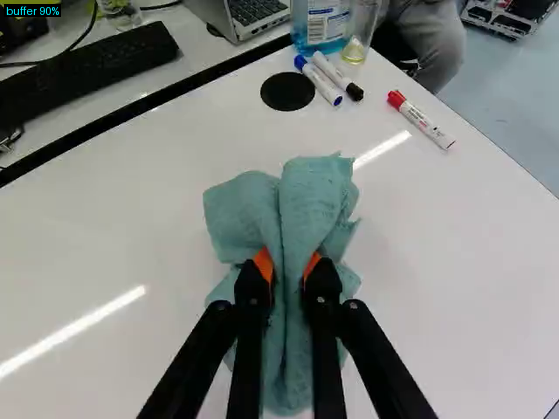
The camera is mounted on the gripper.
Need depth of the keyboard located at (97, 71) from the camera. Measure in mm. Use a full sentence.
From the lens, the keyboard located at (97, 71) is about 331 millimetres away.
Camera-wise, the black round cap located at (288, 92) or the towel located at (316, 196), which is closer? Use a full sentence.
Between the black round cap located at (288, 92) and the towel located at (316, 196), the one closer to the camera is the towel.
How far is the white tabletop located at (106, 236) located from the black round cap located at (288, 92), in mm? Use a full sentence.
The white tabletop located at (106, 236) and the black round cap located at (288, 92) sit about 337 millimetres from each other.
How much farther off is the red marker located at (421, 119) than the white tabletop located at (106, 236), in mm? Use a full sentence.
Along the viewing axis, the red marker located at (421, 119) lies beyond the white tabletop located at (106, 236) by 43 millimetres.
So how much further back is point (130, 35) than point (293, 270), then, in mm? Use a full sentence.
Taking point (293, 270) as the reference, point (130, 35) is farther away by 245 millimetres.
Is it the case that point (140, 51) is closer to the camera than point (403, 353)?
no
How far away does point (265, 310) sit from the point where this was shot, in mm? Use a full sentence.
Measured from the camera, point (265, 310) is 115 millimetres away.
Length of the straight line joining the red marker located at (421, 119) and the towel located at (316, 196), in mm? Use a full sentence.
Between the red marker located at (421, 119) and the towel located at (316, 196), the distance is 278 millimetres.
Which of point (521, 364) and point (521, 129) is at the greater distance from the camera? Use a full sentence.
Between point (521, 364) and point (521, 129), the object deeper in the scene is point (521, 129).
